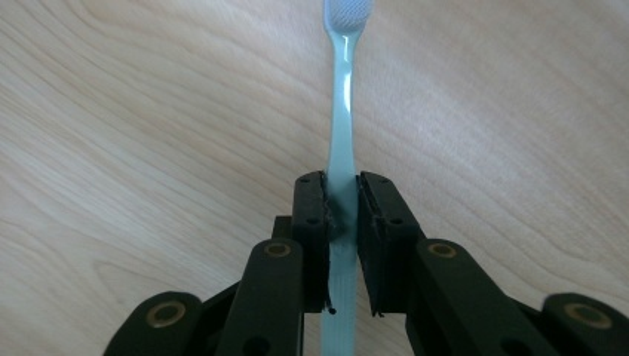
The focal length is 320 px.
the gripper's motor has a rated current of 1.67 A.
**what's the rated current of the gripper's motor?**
the gripper's motor is rated at 1.67 A.

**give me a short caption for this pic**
black gripper holding a pale blue-green toothbrush

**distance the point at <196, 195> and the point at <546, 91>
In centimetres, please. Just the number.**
14.9

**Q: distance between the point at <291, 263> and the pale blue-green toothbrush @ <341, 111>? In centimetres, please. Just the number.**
7.7

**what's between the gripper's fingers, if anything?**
it's holding the handle of a pale blue-green toothbrush.

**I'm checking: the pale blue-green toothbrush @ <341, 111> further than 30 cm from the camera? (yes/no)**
no

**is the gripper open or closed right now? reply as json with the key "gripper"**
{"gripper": "closed"}

